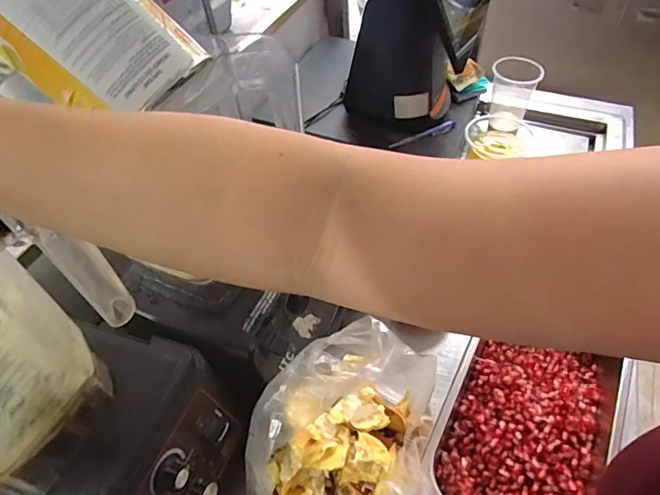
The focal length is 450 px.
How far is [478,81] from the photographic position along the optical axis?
85.8 cm

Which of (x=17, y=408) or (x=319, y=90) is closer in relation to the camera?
(x=17, y=408)

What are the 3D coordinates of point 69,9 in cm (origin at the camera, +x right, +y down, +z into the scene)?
(-15.5, -14.3, 28.8)

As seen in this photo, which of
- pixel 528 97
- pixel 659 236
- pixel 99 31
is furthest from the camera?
pixel 528 97

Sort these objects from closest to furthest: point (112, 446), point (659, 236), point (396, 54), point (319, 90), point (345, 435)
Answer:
point (659, 236), point (112, 446), point (345, 435), point (396, 54), point (319, 90)

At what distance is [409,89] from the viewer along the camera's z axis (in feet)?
2.42

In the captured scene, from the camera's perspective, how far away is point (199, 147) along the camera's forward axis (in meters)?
0.21

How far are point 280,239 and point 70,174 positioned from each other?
9.4 cm

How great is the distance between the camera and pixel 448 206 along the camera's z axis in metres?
0.18

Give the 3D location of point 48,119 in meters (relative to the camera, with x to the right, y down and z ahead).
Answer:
(-0.122, -0.056, 0.210)

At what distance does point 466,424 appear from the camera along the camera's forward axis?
488 mm

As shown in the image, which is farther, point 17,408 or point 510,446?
point 510,446

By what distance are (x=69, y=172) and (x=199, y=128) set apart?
58 mm

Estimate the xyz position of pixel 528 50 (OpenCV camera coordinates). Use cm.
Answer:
(70.6, -70.2, 155.3)

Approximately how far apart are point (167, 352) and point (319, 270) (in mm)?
292

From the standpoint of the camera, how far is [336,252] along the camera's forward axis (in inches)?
8.19

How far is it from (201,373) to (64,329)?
0.14 metres

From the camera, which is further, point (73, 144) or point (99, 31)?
point (99, 31)

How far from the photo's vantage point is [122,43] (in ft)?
0.98

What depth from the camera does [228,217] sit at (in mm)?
207

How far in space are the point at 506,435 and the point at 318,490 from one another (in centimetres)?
20.7

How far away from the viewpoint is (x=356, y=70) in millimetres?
741

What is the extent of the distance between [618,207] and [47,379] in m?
0.36
